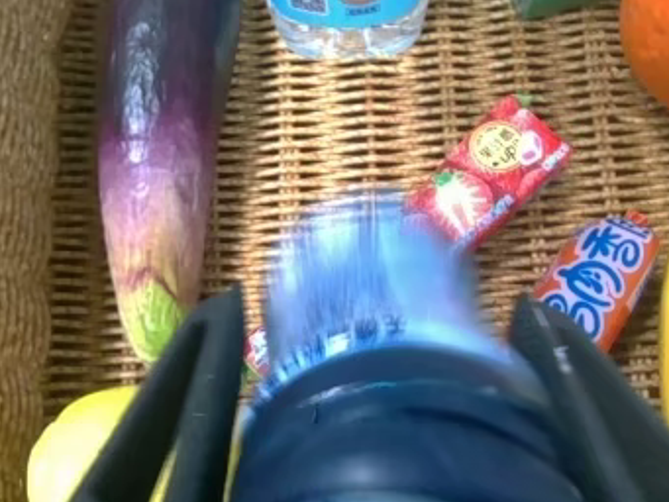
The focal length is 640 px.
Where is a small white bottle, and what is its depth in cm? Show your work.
Location: (340, 20)
Edge pixels: (275, 21), (422, 21)
Size in pixels = 422 − 275 = 147 px
True size ≈ 5.3 cm
Distance = focal length × true size / size in pixels = 640 × 5.3 / 147 = 23.1 cm
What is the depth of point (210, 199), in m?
0.236
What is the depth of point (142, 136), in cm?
20.3
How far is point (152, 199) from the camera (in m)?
0.202
